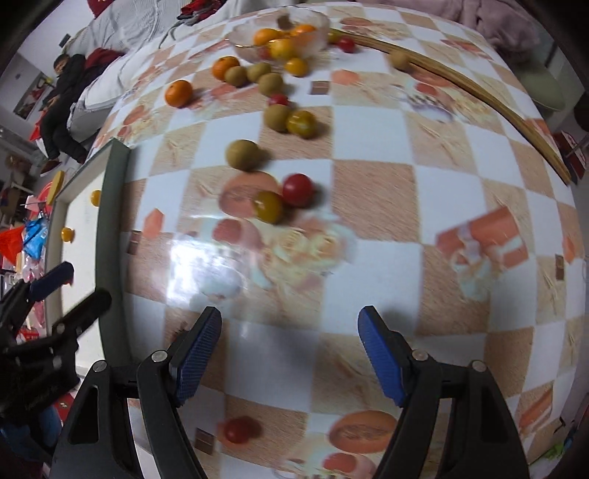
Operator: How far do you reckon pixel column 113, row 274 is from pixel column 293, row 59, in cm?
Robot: 29.4 centimetres
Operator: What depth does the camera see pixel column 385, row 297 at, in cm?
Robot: 13.6 centimetres
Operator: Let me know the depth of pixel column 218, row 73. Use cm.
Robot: 19.7 centimetres
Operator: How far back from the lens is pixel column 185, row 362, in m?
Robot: 0.071 metres
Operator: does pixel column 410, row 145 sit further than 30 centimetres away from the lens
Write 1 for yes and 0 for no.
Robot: 0
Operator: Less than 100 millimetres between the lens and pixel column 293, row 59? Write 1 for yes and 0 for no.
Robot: 0
